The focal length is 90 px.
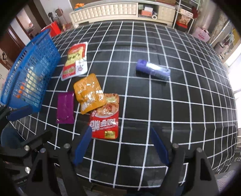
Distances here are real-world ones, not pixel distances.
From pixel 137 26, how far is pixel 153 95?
0.31 metres

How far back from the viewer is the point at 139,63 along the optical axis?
0.19m

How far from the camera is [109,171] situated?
0.14 meters

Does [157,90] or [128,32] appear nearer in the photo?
[157,90]

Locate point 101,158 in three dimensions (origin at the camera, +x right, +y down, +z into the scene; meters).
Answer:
(-0.038, 0.109, 0.155)

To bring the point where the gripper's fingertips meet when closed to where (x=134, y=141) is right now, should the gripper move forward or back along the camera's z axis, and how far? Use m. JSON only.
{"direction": "forward", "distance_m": 0.033}

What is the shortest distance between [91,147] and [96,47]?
0.921 ft

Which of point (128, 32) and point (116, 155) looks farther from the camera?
point (128, 32)

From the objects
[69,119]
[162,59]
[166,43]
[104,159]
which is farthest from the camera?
[166,43]

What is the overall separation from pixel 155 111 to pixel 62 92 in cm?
23.3

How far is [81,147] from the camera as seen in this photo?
3.06 inches

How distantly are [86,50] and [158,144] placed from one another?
308 millimetres

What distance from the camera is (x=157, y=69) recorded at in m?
0.18

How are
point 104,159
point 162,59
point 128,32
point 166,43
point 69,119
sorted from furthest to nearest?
point 128,32 > point 166,43 > point 162,59 > point 69,119 > point 104,159

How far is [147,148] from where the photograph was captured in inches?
6.11

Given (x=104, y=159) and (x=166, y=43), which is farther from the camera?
(x=166, y=43)

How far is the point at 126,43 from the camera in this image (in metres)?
0.25

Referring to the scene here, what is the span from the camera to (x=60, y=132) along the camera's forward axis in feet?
0.58

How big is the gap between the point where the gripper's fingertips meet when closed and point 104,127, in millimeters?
52

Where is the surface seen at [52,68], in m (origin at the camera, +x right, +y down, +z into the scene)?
(-0.229, -0.112, 0.229)

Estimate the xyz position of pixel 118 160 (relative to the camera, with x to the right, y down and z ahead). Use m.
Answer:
(-0.004, 0.111, 0.152)

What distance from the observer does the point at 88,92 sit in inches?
7.65

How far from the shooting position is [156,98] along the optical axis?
185 millimetres

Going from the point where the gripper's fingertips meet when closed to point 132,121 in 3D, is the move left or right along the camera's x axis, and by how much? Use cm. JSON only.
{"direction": "right", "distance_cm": 2.1}

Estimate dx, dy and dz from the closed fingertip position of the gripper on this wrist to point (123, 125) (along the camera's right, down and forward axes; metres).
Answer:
(0.004, 0.009, 0.044)

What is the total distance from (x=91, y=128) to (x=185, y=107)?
7.75 inches

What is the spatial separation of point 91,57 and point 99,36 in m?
0.13
